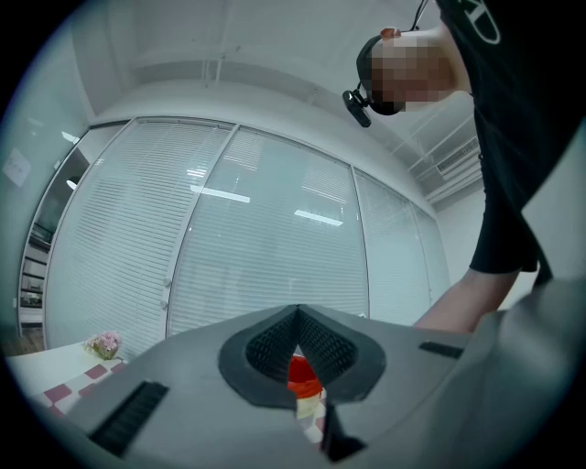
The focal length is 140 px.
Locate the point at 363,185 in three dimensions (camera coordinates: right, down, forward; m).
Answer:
(0.638, -0.462, 1.182)

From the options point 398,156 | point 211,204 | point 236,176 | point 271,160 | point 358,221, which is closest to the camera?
point 211,204

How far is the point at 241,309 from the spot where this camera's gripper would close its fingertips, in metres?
0.576

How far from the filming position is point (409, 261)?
114.6 centimetres

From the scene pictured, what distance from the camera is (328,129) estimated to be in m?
1.288

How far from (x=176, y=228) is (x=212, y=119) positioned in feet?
3.187

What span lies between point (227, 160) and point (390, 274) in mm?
1454

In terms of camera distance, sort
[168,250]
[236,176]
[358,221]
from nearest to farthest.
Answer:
[168,250] → [236,176] → [358,221]

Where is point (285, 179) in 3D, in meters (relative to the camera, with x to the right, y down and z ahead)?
(-0.065, -0.365, 0.868)

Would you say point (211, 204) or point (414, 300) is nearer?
point (211, 204)

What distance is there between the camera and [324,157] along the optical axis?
1110mm

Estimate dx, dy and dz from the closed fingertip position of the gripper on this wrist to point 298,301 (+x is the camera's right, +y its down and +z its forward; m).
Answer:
(0.011, 0.284, 0.540)

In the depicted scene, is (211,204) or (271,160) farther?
(271,160)

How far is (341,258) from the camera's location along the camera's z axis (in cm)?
83.0

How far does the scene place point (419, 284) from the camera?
1.124 m

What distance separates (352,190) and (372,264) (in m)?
0.625

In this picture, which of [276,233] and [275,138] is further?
[275,138]

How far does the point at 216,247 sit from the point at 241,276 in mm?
177

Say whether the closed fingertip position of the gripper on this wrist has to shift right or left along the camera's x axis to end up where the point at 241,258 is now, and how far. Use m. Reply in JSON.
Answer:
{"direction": "left", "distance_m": 0.262}

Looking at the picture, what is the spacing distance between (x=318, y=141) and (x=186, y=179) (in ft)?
3.645

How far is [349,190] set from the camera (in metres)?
1.072

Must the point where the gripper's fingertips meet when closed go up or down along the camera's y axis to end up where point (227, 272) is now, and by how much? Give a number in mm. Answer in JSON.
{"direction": "down", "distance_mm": 119}

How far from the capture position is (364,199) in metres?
1.122

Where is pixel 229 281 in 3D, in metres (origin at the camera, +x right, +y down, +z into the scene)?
(-0.296, 0.213, 0.570)

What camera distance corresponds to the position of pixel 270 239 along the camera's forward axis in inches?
27.76

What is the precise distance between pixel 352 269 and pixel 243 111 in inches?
62.16

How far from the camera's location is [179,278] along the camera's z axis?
0.489 metres
